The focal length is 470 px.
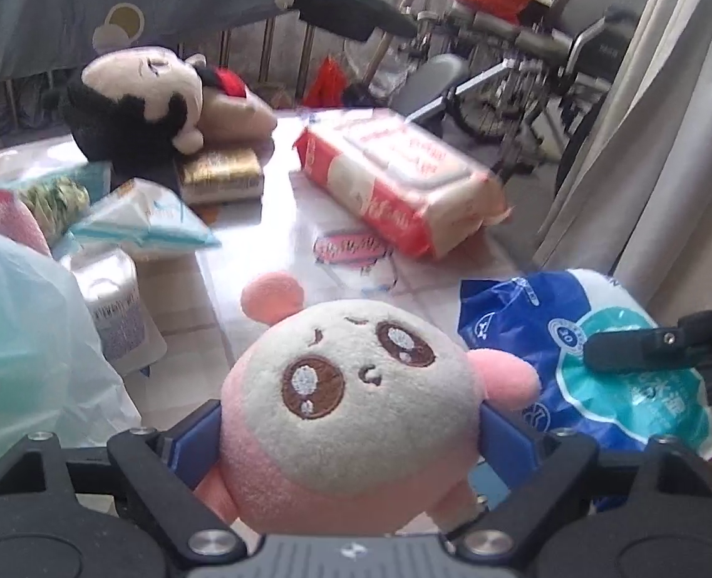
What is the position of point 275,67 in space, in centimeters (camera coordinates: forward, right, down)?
(154.2, -28.8, -80.0)

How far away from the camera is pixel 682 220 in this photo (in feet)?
2.700

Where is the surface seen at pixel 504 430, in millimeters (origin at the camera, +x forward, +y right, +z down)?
(111, 38, 36)

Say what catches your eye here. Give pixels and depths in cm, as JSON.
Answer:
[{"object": "light blue tissue pack", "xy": [148, 222], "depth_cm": 26.6}, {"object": "black-haired doll", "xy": [148, 109], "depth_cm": 34.8}, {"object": "gold packet", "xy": [223, 172], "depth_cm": 39.0}, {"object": "white tub", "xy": [110, 297], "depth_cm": 22.9}]

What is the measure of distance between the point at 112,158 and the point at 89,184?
0.038 metres

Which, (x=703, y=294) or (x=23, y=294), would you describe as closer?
(x=23, y=294)

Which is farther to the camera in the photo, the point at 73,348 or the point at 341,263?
the point at 341,263

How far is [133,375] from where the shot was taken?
26.4cm

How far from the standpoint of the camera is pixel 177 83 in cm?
37.1

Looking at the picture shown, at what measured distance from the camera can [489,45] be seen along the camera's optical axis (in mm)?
1255

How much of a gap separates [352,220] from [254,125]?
157 millimetres

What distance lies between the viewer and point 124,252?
0.853 feet

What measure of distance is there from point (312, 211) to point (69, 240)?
0.217m

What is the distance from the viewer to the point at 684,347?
0.155 m

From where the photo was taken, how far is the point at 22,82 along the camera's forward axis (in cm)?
110.5

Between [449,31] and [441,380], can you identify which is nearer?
[441,380]

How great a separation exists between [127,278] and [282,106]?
1.253 m

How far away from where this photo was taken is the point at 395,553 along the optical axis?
0.058 metres
